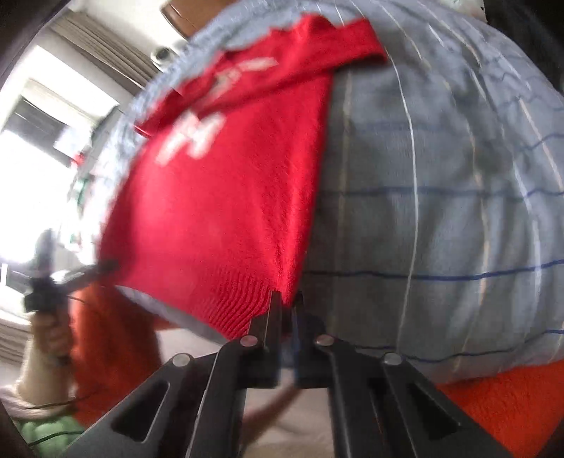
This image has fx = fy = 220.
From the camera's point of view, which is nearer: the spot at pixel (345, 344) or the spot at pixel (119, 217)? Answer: the spot at pixel (345, 344)
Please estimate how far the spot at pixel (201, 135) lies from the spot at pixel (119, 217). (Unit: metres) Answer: approx. 0.191 m
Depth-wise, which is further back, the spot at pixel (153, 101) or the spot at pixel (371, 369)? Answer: the spot at pixel (153, 101)
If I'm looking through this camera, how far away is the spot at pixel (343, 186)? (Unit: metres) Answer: approx. 0.135 m
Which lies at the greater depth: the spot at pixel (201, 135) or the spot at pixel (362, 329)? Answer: the spot at pixel (201, 135)
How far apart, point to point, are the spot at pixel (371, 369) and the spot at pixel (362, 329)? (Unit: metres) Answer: approx. 0.058 m
